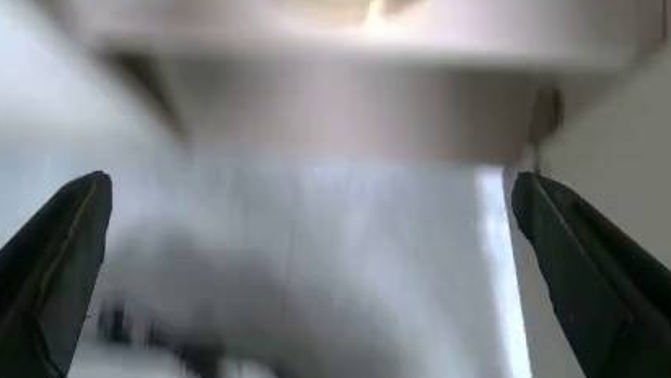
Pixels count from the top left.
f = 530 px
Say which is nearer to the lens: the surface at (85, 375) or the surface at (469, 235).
the surface at (85, 375)
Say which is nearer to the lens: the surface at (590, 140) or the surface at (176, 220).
the surface at (590, 140)
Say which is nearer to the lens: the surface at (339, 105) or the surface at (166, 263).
the surface at (339, 105)
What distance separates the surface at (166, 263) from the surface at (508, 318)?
19.0 inches
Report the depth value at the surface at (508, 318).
29.1 inches
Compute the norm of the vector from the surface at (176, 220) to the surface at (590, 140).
22.2 inches
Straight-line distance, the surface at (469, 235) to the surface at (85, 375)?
20.3 inches
